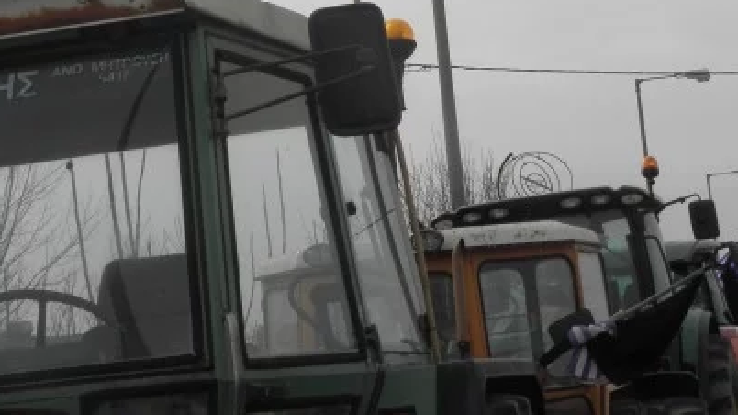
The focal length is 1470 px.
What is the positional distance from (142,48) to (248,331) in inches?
29.3

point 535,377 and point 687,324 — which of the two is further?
point 687,324

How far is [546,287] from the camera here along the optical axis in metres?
7.76

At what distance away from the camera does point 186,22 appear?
3.60m

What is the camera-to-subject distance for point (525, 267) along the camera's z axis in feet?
25.5

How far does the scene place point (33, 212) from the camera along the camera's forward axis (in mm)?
3650

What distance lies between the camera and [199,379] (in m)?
3.38

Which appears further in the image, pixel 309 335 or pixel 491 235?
pixel 491 235

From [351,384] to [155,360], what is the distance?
28.2 inches

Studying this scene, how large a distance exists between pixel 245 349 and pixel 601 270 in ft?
16.2

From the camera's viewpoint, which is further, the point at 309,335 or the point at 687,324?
the point at 687,324

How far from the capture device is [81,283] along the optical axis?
3514 mm

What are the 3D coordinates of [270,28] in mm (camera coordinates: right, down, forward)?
(-264, -482, 3953)

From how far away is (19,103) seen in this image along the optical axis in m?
3.70

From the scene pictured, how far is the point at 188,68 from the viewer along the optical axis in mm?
3604

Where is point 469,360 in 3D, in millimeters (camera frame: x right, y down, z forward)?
(308, 472, 4534)

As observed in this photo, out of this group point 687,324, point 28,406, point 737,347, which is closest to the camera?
point 28,406

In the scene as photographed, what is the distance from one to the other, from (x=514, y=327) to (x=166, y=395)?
4.62 m

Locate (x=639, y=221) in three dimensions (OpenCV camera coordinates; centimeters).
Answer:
(176, 9, 955)

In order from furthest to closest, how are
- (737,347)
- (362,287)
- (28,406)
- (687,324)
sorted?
(737,347), (687,324), (362,287), (28,406)

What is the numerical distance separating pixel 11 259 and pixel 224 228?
0.55 meters

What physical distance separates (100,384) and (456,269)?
4.31 m

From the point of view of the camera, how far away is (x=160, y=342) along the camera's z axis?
3454mm
